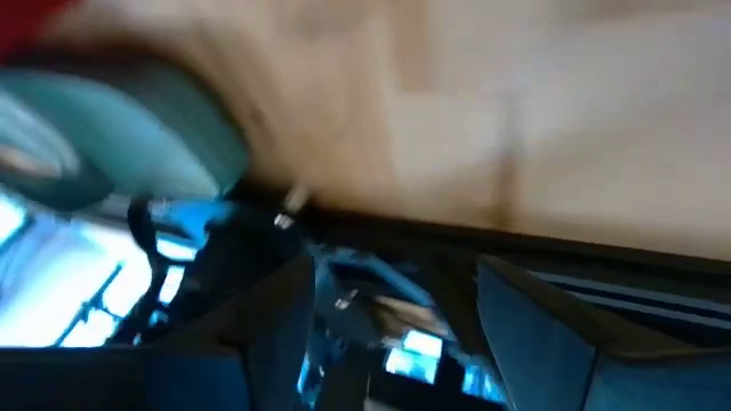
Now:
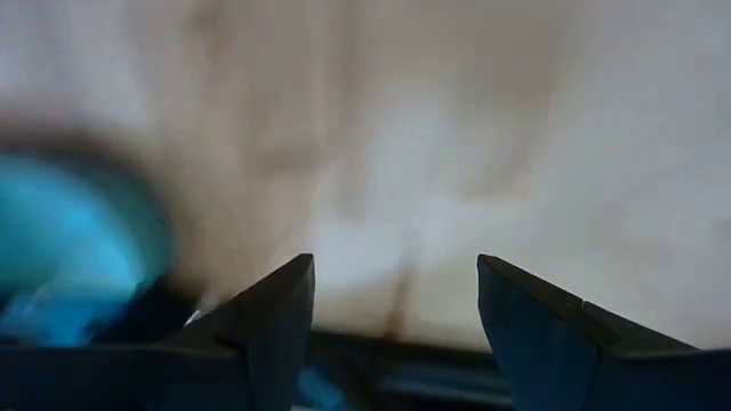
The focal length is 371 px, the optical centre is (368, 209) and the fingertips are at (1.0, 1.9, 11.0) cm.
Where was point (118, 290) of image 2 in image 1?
[203, 196]
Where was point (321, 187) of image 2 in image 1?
[377, 49]
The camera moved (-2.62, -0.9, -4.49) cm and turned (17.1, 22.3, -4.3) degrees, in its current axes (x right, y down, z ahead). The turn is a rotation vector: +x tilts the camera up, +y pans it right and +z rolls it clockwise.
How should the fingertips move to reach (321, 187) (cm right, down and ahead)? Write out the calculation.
Same point in image 1: (377, 49)
Lens distortion: small
Corrected for the turn = (377, 49) rotated by (-17.1, -22.3, 4.3) degrees = (239, 160)
Shift in x = 239 − 321 = -82 px
Pixels from centre = 239 − 368 = -129 px
Depth = (focal length × move right − pixels from centre × move ahead) / shift = (371 × (-2.62) − (-129) × (-4.49)) / (-82) = (-972.02 − 579.21) / (-82) = -1551.23 / (-82) = 18.9 cm
Right of the camera = (x − centre x) × depth / focal length = (321 − 368) × 18.9 / 371 = -2.4 cm
Down from the camera = (y − centre y) × depth / focal length = (187 − 209) × 18.9 / 371 = -1.1 cm
Offset = (right, down, depth) − fingertips = (-2.4, -1.1, 18.9) − (1.0, 1.9, 11.0) = (-3.4, -3.0, 7.9) cm
Between the fingers? no
